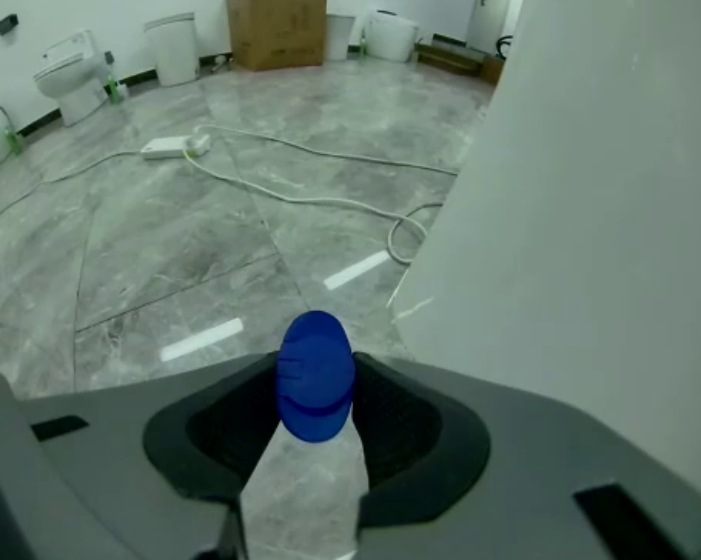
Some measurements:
Operator: Identify whichever of point <495, 163> and point <174, 230> lies farther from the camera.
Robot: point <174, 230>
Operator: Distance between point <501, 94> and point <484, 111> please
In centimeters, please. Round it.
Robot: about 145 cm
Operator: Tell me if point <387, 231> is farther away than point <518, 194>.
Robot: yes
Operator: Would point <484, 111> be farther from the viewpoint than point <501, 94>?
Robot: yes
